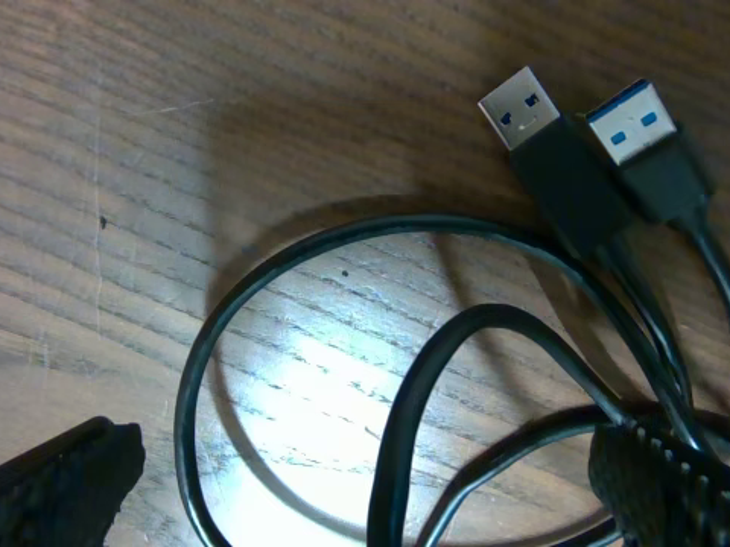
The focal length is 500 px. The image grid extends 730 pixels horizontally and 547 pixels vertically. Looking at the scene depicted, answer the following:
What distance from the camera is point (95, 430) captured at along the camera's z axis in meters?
0.09

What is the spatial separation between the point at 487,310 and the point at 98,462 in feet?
0.28

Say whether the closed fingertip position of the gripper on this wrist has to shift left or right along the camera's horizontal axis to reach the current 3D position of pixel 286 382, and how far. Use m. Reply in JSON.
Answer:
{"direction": "left", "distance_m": 0.020}

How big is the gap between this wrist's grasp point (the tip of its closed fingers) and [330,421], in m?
0.04

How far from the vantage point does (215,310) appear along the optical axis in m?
0.12

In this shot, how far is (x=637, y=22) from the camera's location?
100 millimetres

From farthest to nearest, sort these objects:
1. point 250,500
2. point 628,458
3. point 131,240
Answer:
point 250,500
point 131,240
point 628,458

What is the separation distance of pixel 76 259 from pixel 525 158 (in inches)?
4.20

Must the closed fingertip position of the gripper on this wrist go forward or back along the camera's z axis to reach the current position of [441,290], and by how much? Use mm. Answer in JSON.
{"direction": "forward", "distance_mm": 23}

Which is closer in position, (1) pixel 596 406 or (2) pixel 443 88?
(2) pixel 443 88

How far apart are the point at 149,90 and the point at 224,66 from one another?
1.8 centimetres

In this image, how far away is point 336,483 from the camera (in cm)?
13.6

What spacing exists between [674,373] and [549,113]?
70 millimetres

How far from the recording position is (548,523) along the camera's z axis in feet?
0.45

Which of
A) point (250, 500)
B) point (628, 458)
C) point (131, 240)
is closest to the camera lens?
point (628, 458)

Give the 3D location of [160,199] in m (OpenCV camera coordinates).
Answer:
(-0.048, -0.017, 0.115)

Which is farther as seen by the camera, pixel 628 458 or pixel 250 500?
pixel 250 500

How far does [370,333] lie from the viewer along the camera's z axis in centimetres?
12.3

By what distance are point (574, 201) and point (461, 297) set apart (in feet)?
0.11

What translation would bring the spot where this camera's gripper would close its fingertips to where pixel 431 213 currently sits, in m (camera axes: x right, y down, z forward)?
(0.015, -0.047, 0.016)

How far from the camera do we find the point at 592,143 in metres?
0.10

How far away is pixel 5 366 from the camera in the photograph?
0.13m

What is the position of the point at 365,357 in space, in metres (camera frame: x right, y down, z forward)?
(0.000, 0.021, 0.125)

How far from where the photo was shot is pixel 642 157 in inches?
3.73

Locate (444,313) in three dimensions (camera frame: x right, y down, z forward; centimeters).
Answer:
(1.9, 1.0, 12.0)

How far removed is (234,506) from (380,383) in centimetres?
5.8
